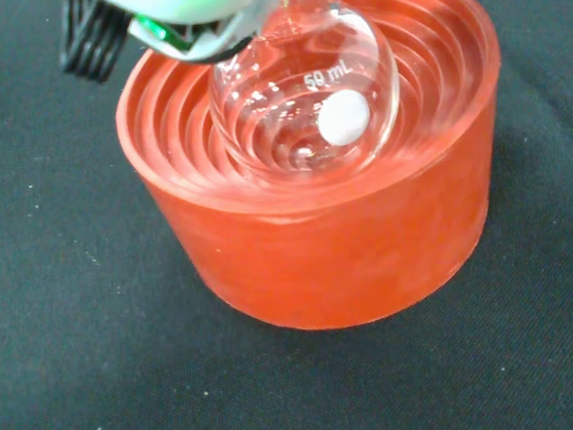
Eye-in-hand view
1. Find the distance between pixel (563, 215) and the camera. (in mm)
It's roughly 159 millimeters from the lens.
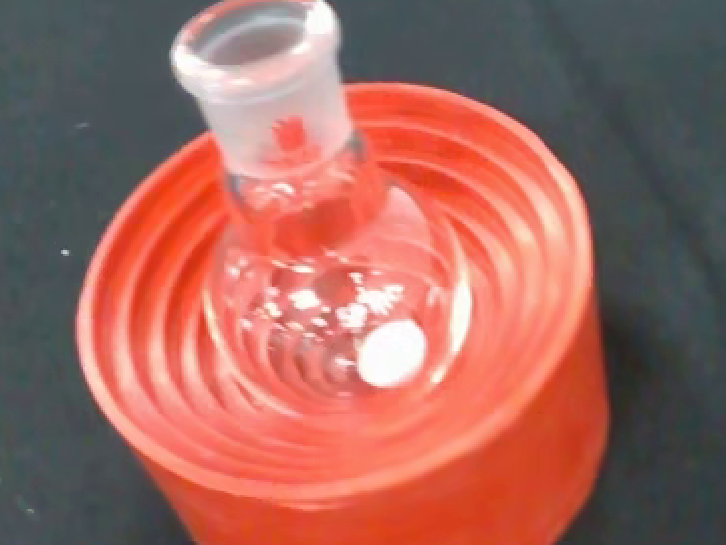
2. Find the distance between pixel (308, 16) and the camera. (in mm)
It's roughly 192 millimeters from the lens.
